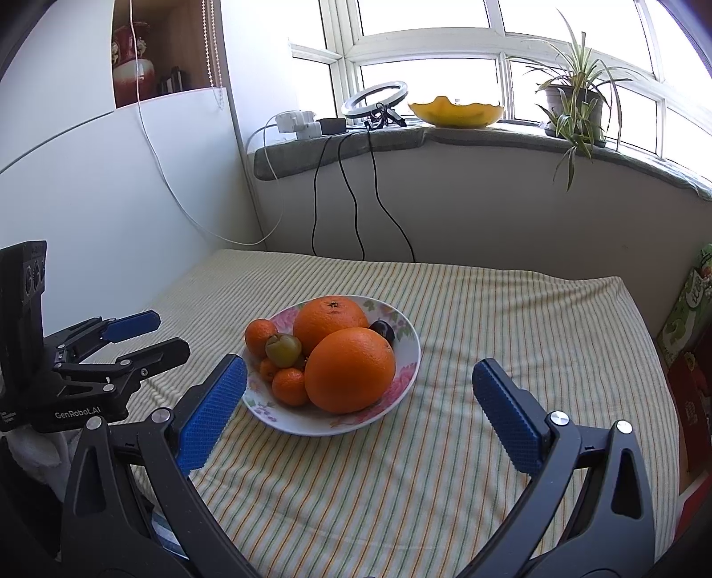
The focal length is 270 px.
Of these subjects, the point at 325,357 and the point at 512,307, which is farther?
the point at 512,307

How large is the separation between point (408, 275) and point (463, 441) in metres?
0.254

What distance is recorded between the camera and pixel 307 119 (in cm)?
53.9

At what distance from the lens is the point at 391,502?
15.1 cm

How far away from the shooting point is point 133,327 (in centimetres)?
17.6

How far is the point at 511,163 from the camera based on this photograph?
39.9 centimetres

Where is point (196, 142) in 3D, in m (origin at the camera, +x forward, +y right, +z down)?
(0.484, -0.366, -0.317)

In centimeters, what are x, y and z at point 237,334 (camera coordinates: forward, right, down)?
(33.6, -16.0, 7.0)

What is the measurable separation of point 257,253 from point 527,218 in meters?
0.539

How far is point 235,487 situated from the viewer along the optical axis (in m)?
0.164

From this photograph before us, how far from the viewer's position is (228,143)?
0.571 metres

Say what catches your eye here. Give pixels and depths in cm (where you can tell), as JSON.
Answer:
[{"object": "ring light", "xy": [376, 100]}, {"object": "flowered white bowl", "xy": [407, 356], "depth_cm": 24.1}, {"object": "yellow bowl", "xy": [456, 111], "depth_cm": 39.1}, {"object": "striped cloth", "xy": [512, 311], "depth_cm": 29.7}, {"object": "potted plant", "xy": [579, 102]}, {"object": "greenish fruit", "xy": [283, 348], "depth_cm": 22.7}]

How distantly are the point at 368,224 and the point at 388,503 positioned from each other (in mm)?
509

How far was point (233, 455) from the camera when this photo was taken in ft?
0.629

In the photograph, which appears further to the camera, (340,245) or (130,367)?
(340,245)

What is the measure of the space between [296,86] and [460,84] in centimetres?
72.4

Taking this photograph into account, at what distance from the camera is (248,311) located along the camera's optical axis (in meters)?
0.377

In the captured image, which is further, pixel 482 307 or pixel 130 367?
pixel 482 307
